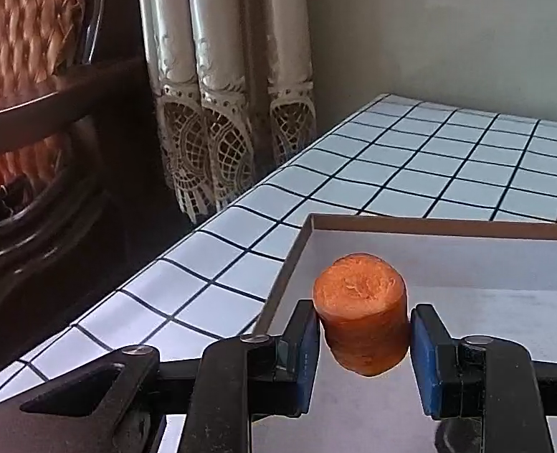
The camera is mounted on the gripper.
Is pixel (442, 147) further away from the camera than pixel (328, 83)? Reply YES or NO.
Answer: NO.
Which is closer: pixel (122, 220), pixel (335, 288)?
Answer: It's pixel (335, 288).
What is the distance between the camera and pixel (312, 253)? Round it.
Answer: Approximately 30 centimetres.
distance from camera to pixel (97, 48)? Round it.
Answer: Estimated at 66 centimetres.
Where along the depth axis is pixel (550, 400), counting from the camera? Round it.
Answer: It's about 9 centimetres away.
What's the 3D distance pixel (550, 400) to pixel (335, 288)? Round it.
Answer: ~7 centimetres
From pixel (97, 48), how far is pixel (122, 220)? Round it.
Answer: About 24 centimetres.
